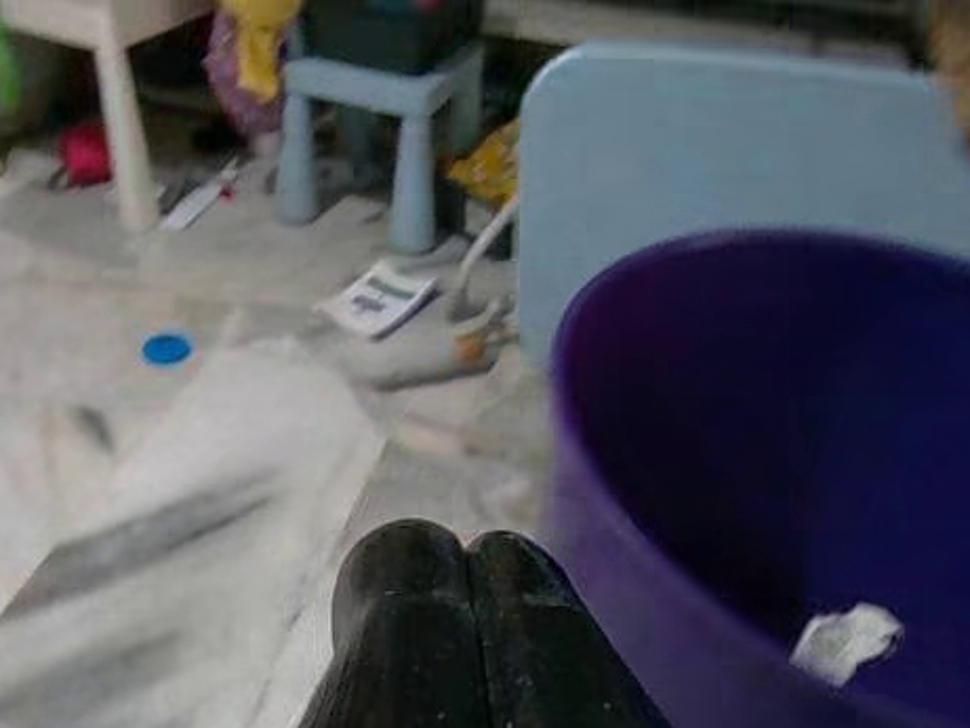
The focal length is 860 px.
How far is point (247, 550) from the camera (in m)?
1.033
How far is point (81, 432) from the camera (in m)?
1.163
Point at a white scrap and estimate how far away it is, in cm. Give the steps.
Location: (844, 638)
Endpoints: (827, 615), (862, 665)
Size in pixels = sqrt((862 - 827)^2 + (665 - 615)^2) = 61 px
True size: about 2.8 cm
Depth = focal length * true size / size in pixels = 860 * 2.8 / 61 = 39.5 cm
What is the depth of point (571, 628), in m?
0.071
